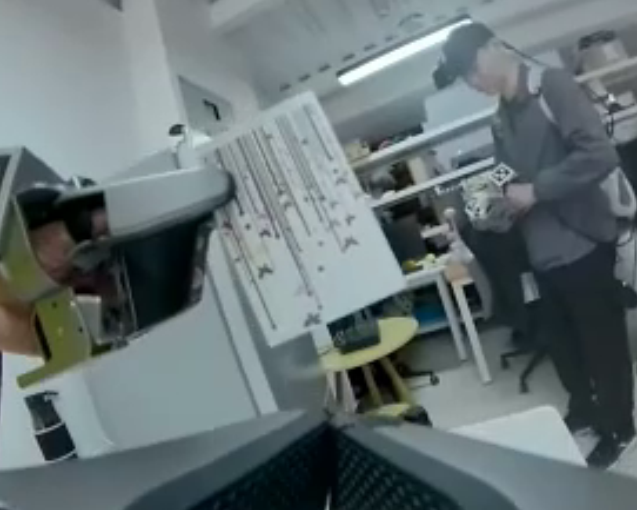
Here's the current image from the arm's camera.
the point at column 492, row 212/the point at column 475, row 245 closer to camera:
the point at column 492, row 212
the point at column 614, row 22 distance from lens:
2621 millimeters
which farther the point at column 475, row 370 or the point at column 579, row 250:
the point at column 475, row 370
depth at the point at column 48, row 66:
1104 millimeters
